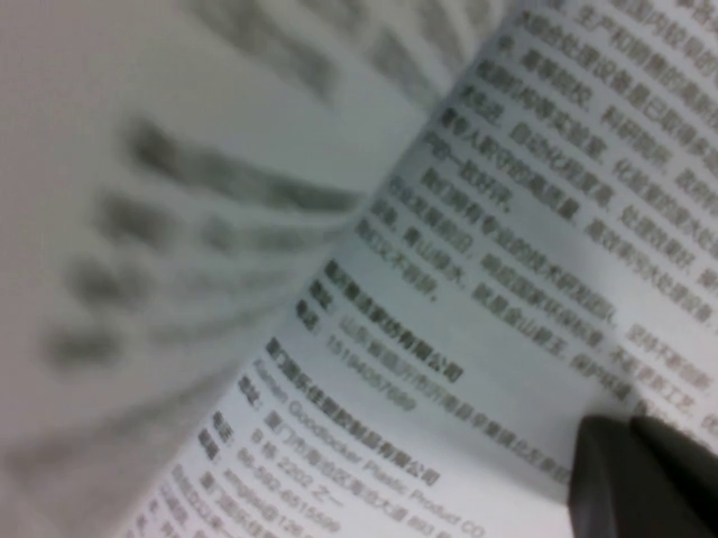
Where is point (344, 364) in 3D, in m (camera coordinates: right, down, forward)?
(-0.002, 0.014, 0.117)

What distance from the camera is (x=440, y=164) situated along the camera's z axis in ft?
0.371

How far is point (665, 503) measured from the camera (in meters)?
0.085

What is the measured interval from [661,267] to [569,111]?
0.094 ft

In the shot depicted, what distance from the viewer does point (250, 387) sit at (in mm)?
127

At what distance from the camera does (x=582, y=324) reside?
111 mm

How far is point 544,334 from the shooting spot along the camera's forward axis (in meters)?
0.112

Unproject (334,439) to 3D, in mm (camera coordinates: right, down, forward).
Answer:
(-4, 27, 119)

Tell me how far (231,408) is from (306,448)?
1.8 cm

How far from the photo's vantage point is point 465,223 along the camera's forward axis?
0.368 feet

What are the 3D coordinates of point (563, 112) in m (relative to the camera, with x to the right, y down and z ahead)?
(0.033, -0.027, 0.109)

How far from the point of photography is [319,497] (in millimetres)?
122

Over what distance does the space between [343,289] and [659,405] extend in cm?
5.5

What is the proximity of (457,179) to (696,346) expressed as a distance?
4.7cm

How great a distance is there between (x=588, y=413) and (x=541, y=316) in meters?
0.018

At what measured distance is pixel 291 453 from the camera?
12.3 cm

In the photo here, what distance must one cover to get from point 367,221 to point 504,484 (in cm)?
5.1

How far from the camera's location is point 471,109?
0.112 metres
